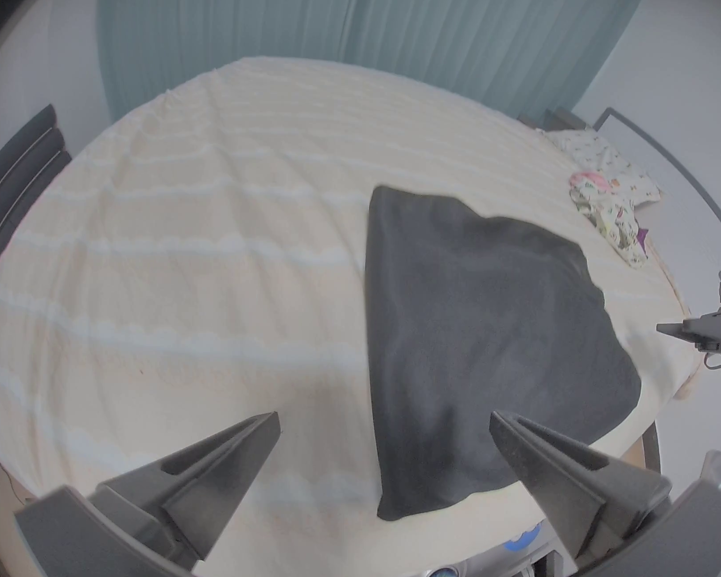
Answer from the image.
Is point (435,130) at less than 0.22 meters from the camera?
No

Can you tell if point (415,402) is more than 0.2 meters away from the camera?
No

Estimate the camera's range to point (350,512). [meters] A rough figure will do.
0.09 meters

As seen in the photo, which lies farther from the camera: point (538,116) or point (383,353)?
Point (538,116)

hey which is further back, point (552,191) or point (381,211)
Point (552,191)

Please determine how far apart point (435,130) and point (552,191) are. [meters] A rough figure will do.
0.31 meters

